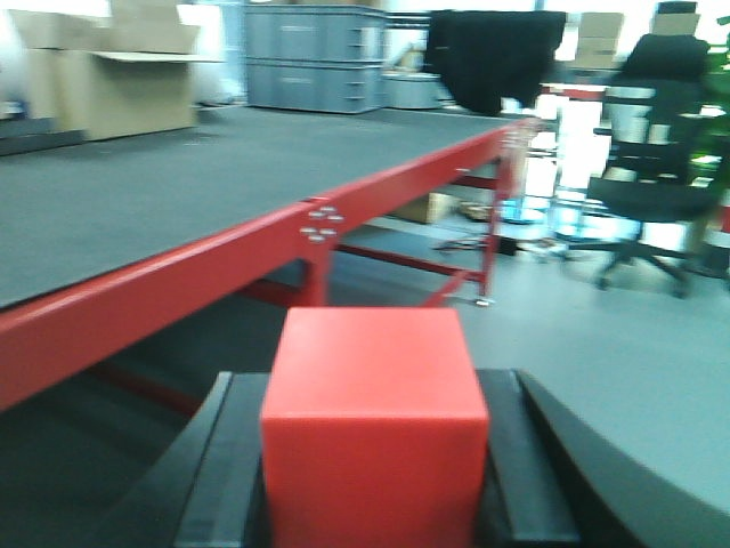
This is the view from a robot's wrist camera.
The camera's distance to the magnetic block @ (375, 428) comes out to 8.4 centimetres.
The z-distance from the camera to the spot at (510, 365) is 227.0 centimetres.
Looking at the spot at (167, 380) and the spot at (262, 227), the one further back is the spot at (167, 380).
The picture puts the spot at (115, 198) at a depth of 110.2 centimetres.
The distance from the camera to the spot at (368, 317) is 11.1 centimetres.
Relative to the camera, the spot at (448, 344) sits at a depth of 10.1 centimetres.
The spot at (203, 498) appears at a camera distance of 8.0 centimetres.
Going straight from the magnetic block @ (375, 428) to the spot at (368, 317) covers 3.0 centimetres.
